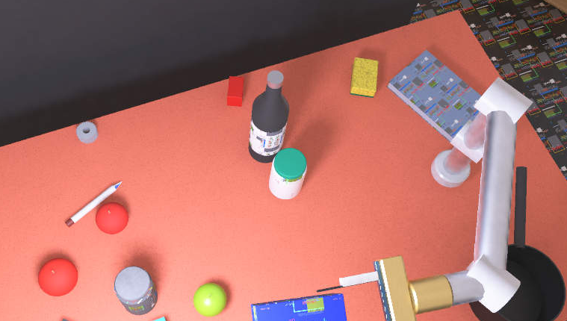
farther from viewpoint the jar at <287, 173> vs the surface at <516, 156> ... surface at <516, 156>
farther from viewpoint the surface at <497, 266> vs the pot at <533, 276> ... pot at <533, 276>
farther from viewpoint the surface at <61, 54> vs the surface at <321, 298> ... surface at <61, 54>
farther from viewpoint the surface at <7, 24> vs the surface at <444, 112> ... surface at <444, 112>
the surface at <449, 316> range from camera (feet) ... 4.2
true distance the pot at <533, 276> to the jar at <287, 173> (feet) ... 1.9
